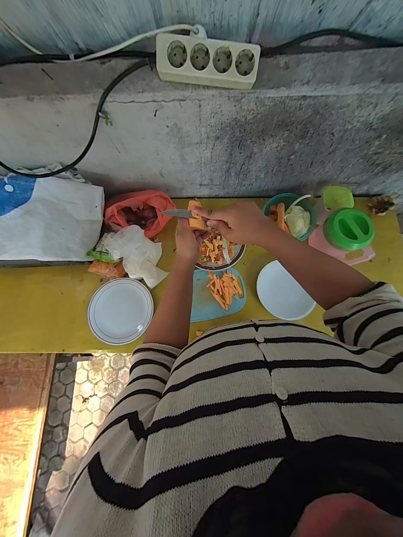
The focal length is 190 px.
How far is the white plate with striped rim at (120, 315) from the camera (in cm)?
66.9
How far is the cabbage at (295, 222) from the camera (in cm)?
67.8
